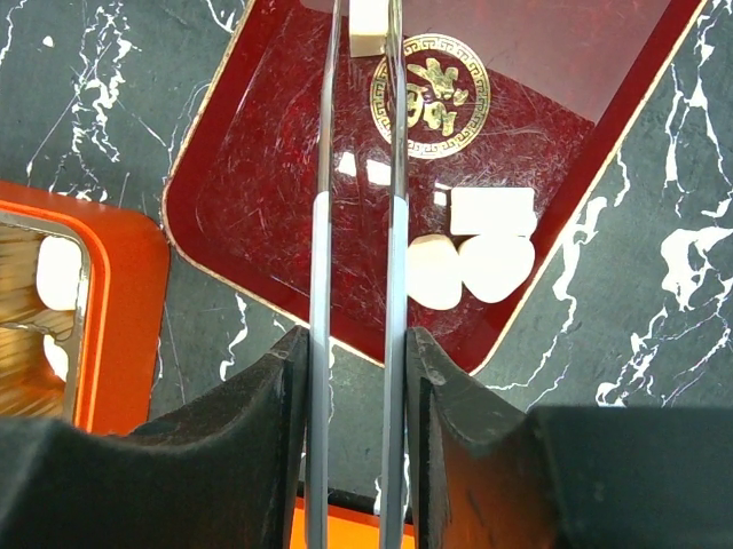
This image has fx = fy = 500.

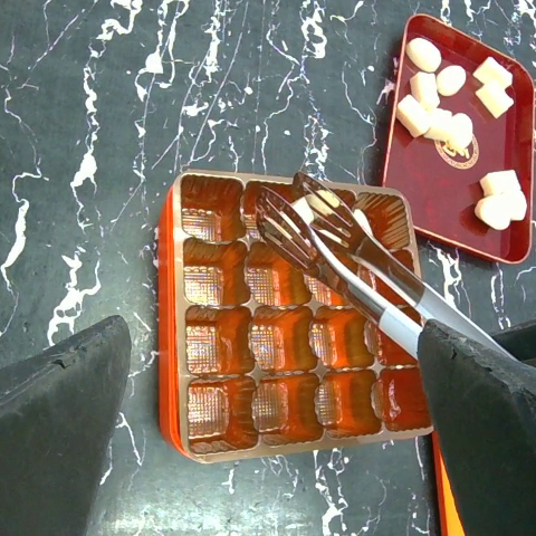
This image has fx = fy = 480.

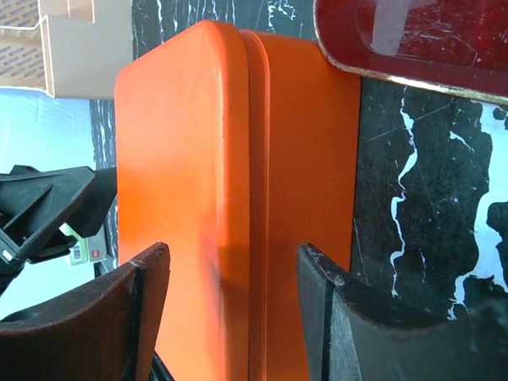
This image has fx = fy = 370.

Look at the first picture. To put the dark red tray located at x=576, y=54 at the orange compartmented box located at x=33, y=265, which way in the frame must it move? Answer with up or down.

Down.

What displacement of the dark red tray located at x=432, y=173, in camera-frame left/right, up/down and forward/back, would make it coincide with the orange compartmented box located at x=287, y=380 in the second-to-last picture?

Left 14.2 cm, down 17.0 cm, back 13.0 cm.

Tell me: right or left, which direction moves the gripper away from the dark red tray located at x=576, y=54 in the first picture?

Left.

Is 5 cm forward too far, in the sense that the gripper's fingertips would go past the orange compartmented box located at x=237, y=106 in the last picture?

Yes.

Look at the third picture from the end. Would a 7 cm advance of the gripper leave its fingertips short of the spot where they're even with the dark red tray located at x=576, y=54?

Yes.

